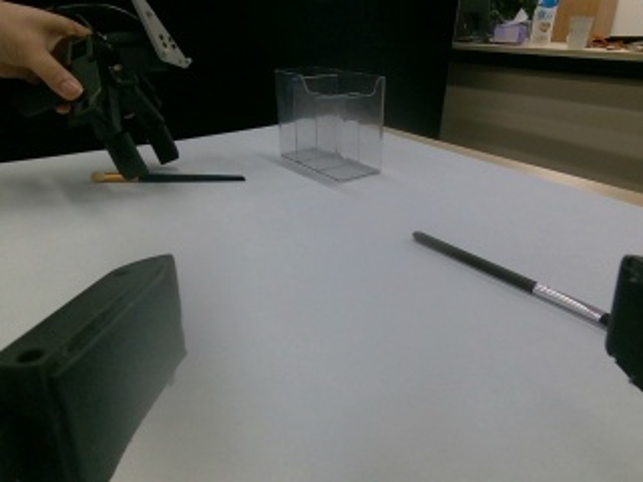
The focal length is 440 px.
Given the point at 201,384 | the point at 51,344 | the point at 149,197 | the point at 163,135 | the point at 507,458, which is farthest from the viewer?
the point at 163,135

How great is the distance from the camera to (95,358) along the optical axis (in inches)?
2.55

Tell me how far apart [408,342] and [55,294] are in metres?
0.22

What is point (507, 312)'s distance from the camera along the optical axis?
0.25 m

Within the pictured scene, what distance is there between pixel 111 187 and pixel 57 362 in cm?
43.6

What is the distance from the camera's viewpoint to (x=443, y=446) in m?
0.17

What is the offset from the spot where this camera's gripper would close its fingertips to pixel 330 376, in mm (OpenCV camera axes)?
(-12, 56, 97)

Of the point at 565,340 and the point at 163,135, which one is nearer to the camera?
the point at 565,340

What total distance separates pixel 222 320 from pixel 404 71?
3.833 feet

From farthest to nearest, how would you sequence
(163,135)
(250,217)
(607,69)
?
1. (607,69)
2. (163,135)
3. (250,217)

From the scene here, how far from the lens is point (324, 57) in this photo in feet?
3.50

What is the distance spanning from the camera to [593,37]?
144.4cm

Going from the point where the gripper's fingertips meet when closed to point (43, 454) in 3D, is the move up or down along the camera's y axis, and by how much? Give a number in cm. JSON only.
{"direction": "down", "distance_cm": 1.9}

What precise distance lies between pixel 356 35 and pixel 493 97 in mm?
661

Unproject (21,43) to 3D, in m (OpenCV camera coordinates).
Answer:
(-0.246, -0.162, 0.374)

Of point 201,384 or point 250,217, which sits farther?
point 250,217

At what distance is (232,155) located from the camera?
21.59 inches

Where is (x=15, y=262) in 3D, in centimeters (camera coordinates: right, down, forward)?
(-21.5, 1.5, 32.1)

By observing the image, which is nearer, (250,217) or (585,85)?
(250,217)

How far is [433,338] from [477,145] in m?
1.54

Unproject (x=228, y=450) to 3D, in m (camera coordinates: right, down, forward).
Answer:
(-0.037, 0.083, 0.174)

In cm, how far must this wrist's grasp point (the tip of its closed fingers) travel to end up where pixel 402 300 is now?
15.7

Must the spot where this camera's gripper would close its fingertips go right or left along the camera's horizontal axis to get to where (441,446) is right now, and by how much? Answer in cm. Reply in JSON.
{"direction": "right", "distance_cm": 3.1}

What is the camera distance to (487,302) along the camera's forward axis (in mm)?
256

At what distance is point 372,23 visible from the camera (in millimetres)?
1114

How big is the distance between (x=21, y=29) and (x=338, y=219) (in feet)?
1.00

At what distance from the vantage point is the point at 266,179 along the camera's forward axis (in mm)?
465
